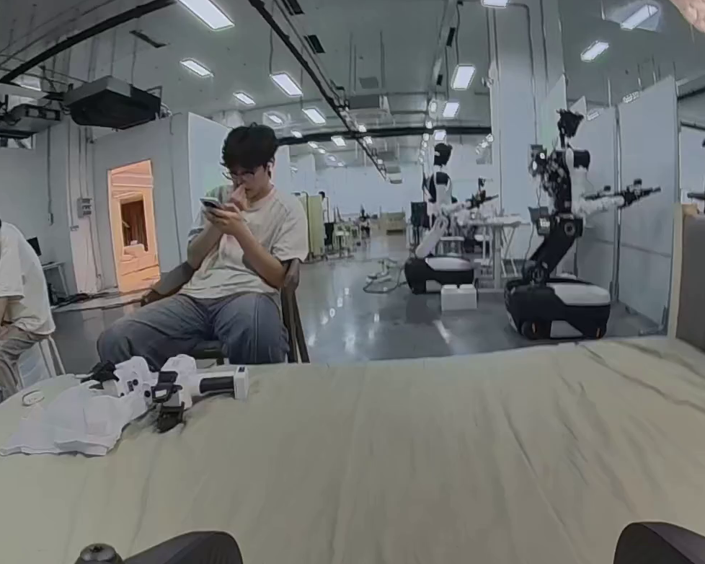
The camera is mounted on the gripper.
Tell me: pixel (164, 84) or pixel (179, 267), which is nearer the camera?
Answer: Pixel (179, 267).
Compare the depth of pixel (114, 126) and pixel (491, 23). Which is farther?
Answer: Pixel (114, 126).
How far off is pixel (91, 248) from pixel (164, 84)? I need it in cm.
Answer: 315 cm.
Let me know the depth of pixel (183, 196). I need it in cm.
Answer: 678 cm.
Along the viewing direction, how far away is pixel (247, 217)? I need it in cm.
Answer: 159 cm.
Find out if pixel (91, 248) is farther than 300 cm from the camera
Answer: Yes.
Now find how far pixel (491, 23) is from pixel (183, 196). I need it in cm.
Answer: 564 cm.
